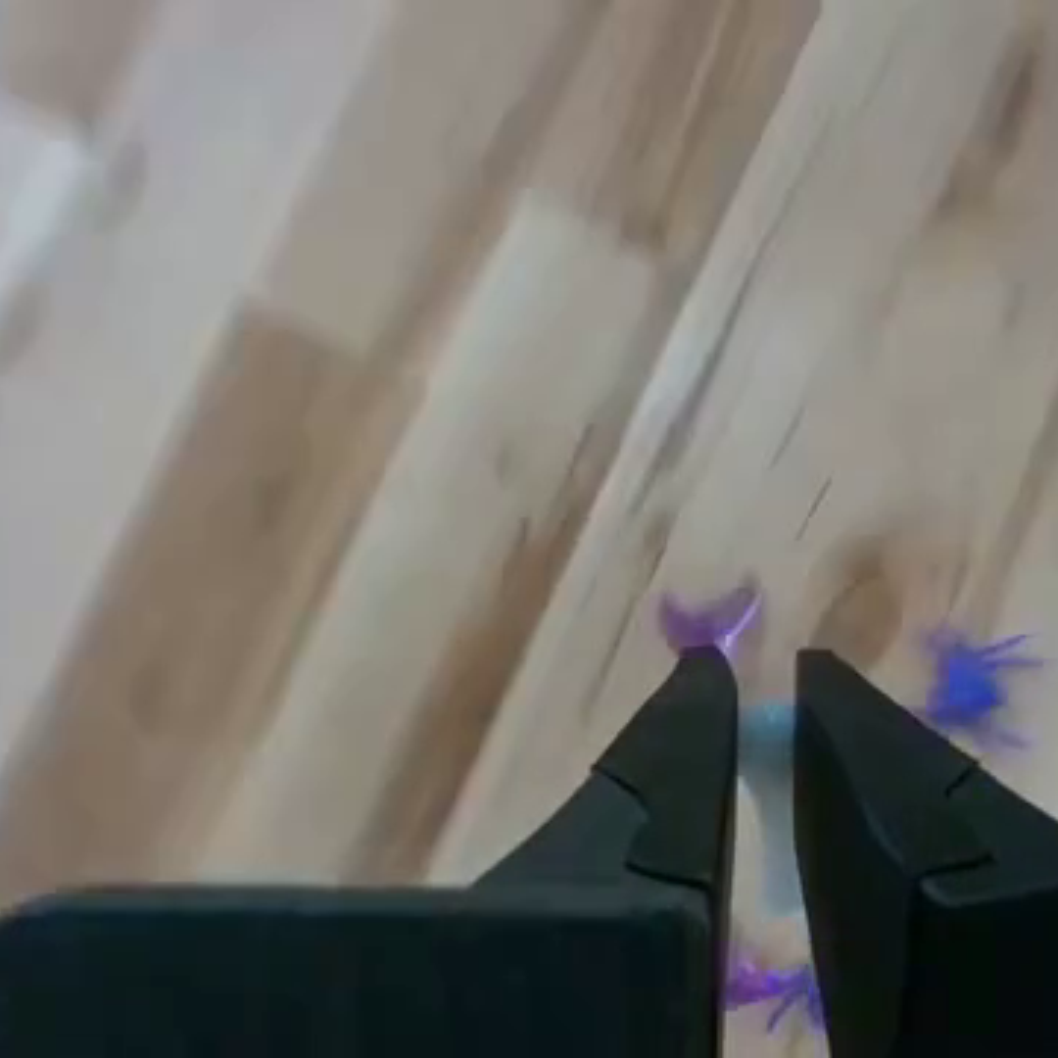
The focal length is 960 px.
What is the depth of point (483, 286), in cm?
21.2
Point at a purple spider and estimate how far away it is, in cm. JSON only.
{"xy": [971, 665], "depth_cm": 21.9}
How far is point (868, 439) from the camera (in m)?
0.220
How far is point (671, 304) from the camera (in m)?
0.217
